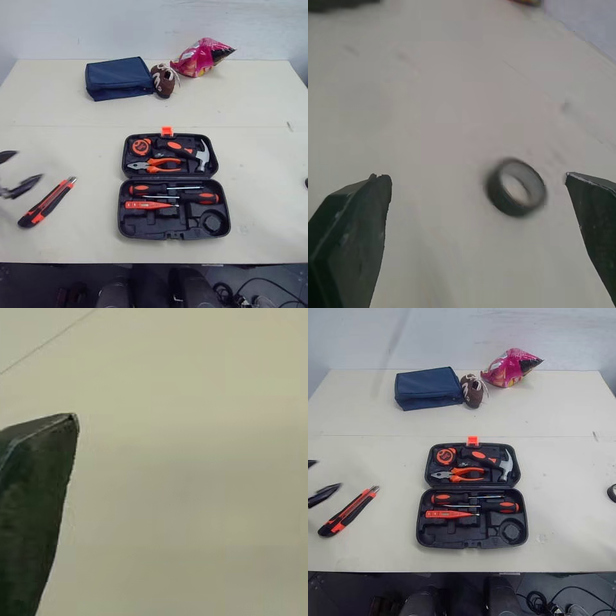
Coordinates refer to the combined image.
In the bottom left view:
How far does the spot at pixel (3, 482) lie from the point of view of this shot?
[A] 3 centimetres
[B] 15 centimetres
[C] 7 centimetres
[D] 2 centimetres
[C] 7 centimetres
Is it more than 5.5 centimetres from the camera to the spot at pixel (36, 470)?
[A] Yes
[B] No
[A] Yes
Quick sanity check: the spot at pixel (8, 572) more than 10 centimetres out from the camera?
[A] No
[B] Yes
[A] No
